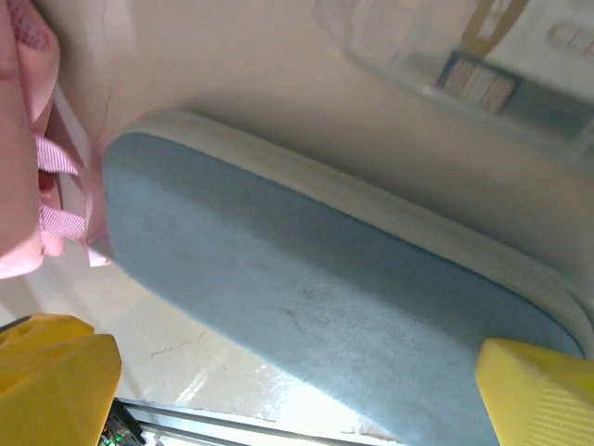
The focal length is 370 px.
For the fingers to line up with the case at pixel [316, 297], the hand should shift 0.2 inches to the right.
In the end effector frame, the vertical misalignment between the approach axis and the case at pixel [316, 297] is 0.1 inches up.
The left-right offset of the strap at pixel [62, 223] with respect to the end effector is 5.6 inches to the left.
The case at pixel [316, 297] lies ahead of the gripper tips, along the gripper axis, by 0.8 inches.
